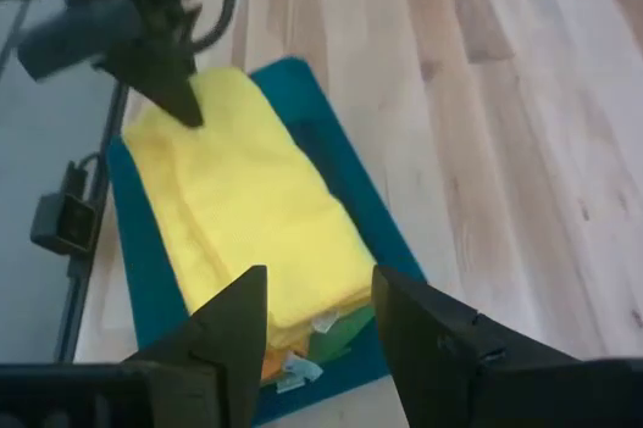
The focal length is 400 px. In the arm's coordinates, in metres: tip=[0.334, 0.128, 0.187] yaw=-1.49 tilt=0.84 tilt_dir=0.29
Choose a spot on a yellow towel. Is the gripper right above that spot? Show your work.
Yellow towel: at (250, 196)
Going straight down, the gripper lands at: (360, 354)
Gap right in the picture ~ -0.060 m
Gap up in the picture ~ 0.093 m
Picture right, in the arm's axes = (cos(yaw), sin(yaw)) = (cos(-1.49), sin(-1.49)) = (0.081, -0.997)
Picture up, in the arm's axes = (-sin(yaw), cos(yaw)) = (0.997, 0.081)
Move = gap right * picture right + gap up * picture up = -0.060 * (0.081, -0.997) + 0.093 * (0.997, 0.081) = (0.088, 0.067) m
Goal = tip + move = (0.334, 0.128) + (0.088, 0.067) = (0.422, 0.195) m
Distance to move = sqrt(0.088**2 + 0.067**2) = 0.111 m
Lined up (within 0.02 m)? 0.111 >= 0.02, so no
